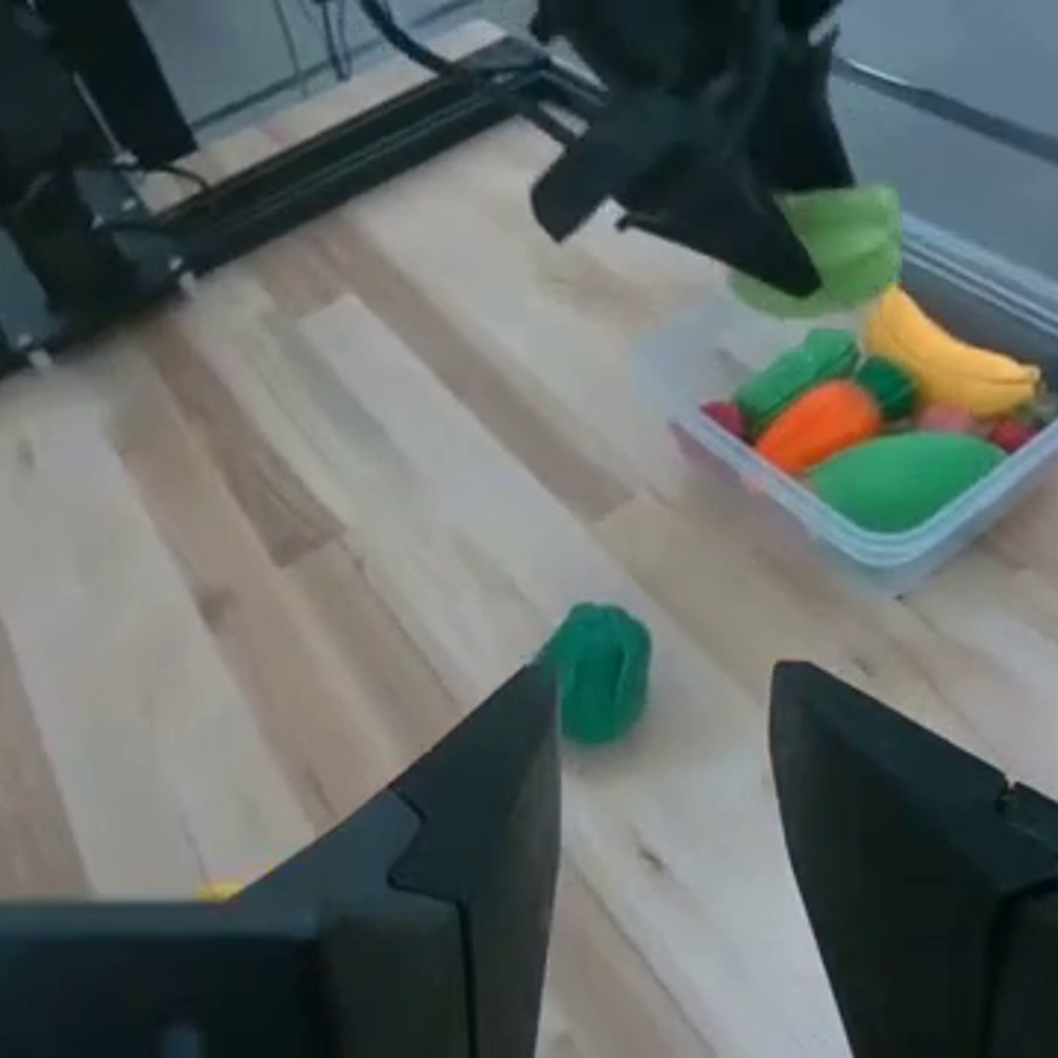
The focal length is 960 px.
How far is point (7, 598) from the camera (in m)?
0.503
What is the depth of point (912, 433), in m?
0.412
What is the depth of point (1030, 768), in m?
0.358
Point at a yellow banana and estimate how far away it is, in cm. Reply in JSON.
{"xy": [968, 377], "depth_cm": 44.0}
